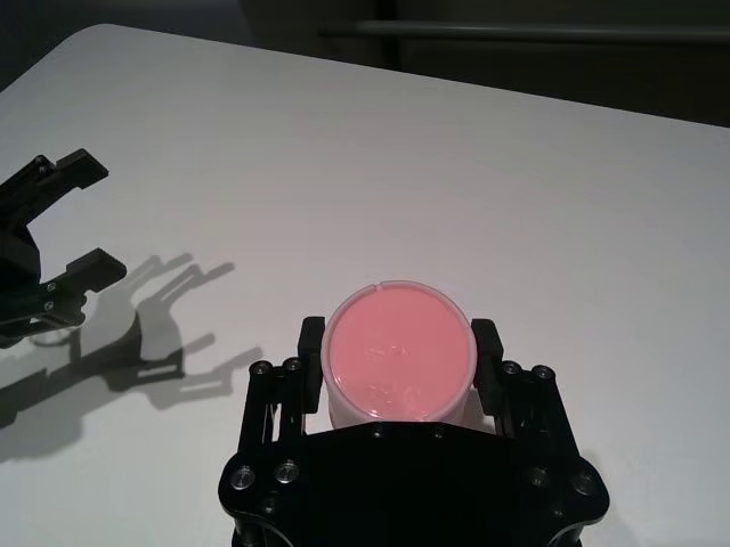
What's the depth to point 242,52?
Close to 20.0 inches.

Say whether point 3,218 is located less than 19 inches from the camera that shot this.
Yes.

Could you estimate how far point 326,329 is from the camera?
I'd estimate 6.3 inches.

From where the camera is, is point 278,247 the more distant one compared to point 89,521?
Yes.

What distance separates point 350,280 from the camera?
13.0 inches, roughly.

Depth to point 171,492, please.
Its depth is about 10.8 inches.

